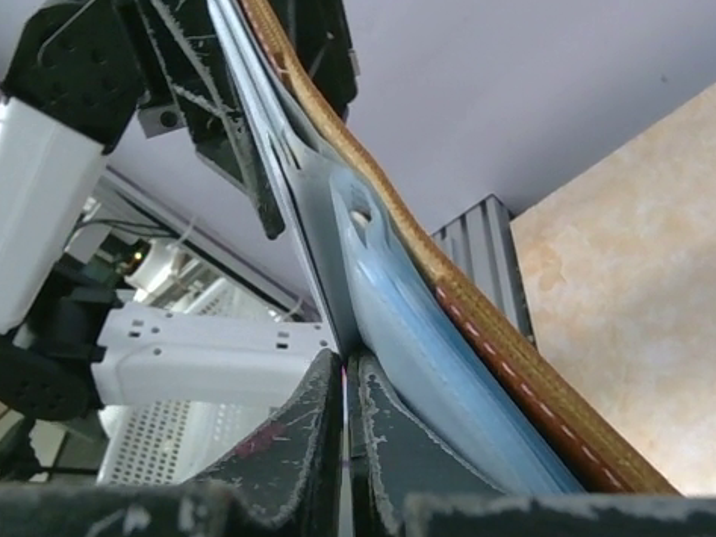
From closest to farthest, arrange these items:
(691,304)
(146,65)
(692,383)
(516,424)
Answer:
(516,424) → (146,65) → (692,383) → (691,304)

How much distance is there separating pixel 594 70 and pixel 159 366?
1.636 feet

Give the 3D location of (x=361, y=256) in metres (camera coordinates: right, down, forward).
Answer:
(0.001, -0.002, 0.118)

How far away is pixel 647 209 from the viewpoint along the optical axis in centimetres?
56.9

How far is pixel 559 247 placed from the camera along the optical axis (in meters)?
0.627

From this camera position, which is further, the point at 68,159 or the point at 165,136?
the point at 165,136

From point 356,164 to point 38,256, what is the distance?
33.4 cm

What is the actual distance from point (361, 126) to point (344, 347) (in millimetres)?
596

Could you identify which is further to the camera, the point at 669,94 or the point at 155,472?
the point at 155,472

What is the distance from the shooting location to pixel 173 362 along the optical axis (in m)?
0.451

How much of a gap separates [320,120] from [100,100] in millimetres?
233

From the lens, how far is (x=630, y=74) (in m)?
0.651

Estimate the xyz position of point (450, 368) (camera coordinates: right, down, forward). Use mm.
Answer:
(15, 16, 107)

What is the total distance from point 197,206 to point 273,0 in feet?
1.967

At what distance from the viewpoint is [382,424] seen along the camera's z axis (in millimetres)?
97

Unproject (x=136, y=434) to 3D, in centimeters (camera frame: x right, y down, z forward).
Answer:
(-29.8, 22.5, 88.4)

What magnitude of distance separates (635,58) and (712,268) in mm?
257

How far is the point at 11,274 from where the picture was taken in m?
0.394

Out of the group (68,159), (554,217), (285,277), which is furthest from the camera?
(285,277)

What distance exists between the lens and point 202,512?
0.033 meters

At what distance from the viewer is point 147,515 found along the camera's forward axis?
32mm

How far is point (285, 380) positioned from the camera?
1.521ft

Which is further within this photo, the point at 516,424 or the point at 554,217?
the point at 554,217
